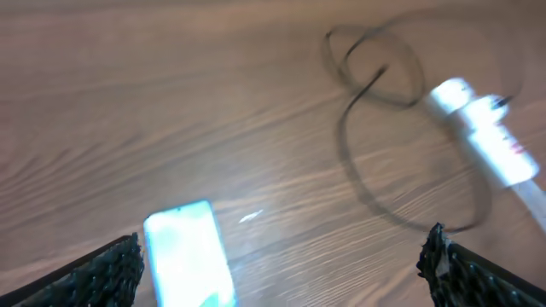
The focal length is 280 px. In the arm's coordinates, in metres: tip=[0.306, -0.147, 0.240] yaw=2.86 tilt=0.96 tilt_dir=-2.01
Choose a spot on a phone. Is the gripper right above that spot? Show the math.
Phone: pixel (186, 255)
Spot straight below the gripper: (223, 284)
Error right in the picture ≈ -0.044 m
Error up in the picture ≈ 0.029 m
Picture right, in the arm's axes = (cos(yaw), sin(yaw)) = (cos(2.86), sin(2.86)) = (-0.961, 0.278)
Picture up, in the arm's axes = (-sin(yaw), cos(yaw)) = (-0.278, -0.961)
Move = error right · picture right + error up · picture up = -0.044 · (-0.961, 0.278) + 0.029 · (-0.278, -0.961) = (0.034, -0.040) m
Goal = tip + move = (0.306, -0.147) + (0.034, -0.040) = (0.340, -0.187) m
Length of the move = √(0.034² + (-0.040)²) = 0.052 m
Lined up (within 0.02 m)? 0.052 ≥ 0.02, so no
